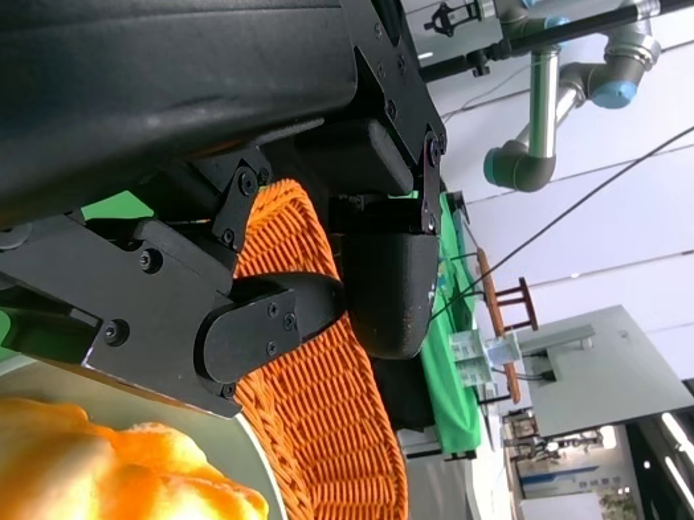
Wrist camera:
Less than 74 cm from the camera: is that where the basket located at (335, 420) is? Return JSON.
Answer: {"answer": true}
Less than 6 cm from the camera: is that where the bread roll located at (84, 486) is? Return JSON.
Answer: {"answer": false}
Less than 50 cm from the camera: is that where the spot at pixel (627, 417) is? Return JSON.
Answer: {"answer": false}
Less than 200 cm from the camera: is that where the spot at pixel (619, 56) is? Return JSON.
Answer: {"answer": true}
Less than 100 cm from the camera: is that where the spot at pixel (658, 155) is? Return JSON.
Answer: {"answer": false}
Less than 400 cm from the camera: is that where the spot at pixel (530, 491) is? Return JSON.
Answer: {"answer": false}
